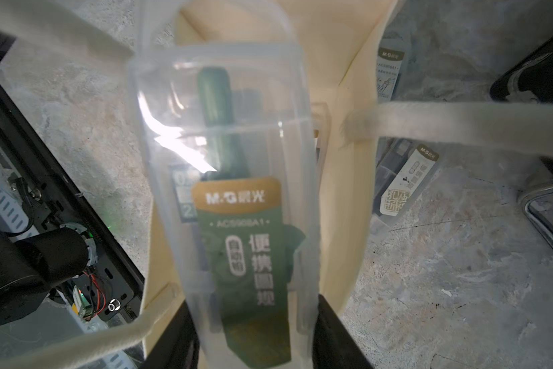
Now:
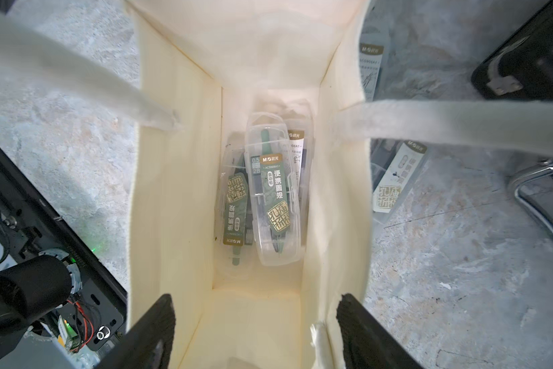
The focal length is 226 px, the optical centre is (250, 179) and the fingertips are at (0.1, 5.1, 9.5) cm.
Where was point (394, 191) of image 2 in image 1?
[403, 195]
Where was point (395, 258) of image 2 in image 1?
[398, 261]
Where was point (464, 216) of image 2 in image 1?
[471, 226]
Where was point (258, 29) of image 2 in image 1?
[284, 28]
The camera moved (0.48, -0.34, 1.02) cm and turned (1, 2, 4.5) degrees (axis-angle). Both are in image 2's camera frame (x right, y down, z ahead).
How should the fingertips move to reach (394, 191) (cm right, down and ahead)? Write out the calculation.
Match in image 1: (403, 195)
Lens distortion: small
With the camera's turn undone = (403, 195) rotated by (-1, -2, -4.5) degrees = (393, 187)
Disparity in y = 187 − 191 = -4 px, too small to triangulate
Estimated depth ≈ 23.7 cm
Right of the camera = (x − centre x) × depth ÷ focal length = (394 − 250) × 23.7 ÷ 226 = 15.1 cm
Down from the camera = (y − centre y) × depth ÷ focal length = (191 − 179) × 23.7 ÷ 226 = 1.3 cm
From the fingertips = (right, down, depth) − fingertips = (15.1, 1.3, 23.7) − (0.1, 5.1, 9.5) = (15.0, -3.8, 14.2) cm
Would closing now pinch that exact spot? no
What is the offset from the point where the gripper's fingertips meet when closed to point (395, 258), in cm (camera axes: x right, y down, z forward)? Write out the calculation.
Match in image 1: (398, 261)
Lens distortion: small
With the camera's turn undone = (398, 261) rotated by (-1, -2, -4.5) degrees = (394, 252)
Disparity in y = 252 − 258 = -6 px, too small to triangulate
Estimated depth ≈ 24.2 cm
Right of the camera ≈ 15.5 cm
Down from the camera ≈ 7.9 cm
From the fingertips = (right, down, depth) − fingertips = (15.5, 7.9, 24.2) − (0.1, 5.1, 9.5) = (15.4, 2.8, 14.7) cm
Would closing now pinch that exact spot? no
